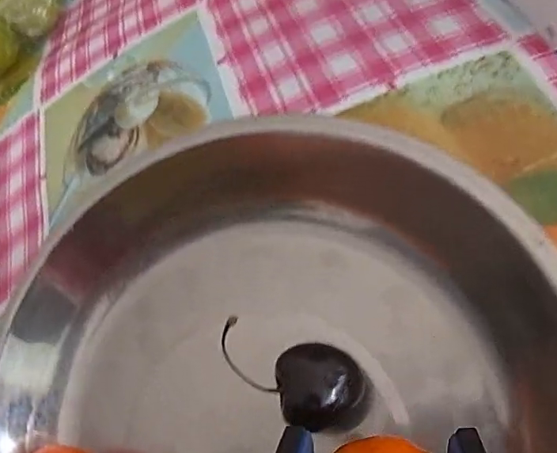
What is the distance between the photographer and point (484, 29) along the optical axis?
196mm

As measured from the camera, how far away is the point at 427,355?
14.4 centimetres

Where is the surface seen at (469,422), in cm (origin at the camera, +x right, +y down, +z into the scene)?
(5.7, 5.9, 13.1)

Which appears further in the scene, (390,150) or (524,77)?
(524,77)

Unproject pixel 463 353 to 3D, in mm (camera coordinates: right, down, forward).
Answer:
(57, 39, 139)

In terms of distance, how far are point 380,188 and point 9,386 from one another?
0.166m

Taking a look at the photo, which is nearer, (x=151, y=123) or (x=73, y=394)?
(x=73, y=394)

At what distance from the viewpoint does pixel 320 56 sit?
0.715 feet

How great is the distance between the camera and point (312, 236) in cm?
17.4

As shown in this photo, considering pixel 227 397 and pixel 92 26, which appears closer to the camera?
pixel 227 397

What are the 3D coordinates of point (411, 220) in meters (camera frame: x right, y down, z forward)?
(0.042, -0.002, 0.152)

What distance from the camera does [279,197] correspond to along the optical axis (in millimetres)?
179

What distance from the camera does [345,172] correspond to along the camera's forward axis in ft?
0.526

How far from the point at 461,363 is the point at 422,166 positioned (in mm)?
62

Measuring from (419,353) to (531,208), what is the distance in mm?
65

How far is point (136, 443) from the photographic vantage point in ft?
0.558

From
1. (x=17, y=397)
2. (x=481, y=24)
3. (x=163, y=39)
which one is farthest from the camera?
(x=163, y=39)

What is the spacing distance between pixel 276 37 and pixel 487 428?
0.654ft

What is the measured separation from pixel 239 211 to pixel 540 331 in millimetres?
115

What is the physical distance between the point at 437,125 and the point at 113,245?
0.136 meters

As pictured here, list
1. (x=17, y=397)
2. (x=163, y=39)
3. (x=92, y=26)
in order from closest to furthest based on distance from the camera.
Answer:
1. (x=17, y=397)
2. (x=163, y=39)
3. (x=92, y=26)

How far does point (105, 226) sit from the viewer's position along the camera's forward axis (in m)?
0.186

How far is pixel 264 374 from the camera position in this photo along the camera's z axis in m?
0.163
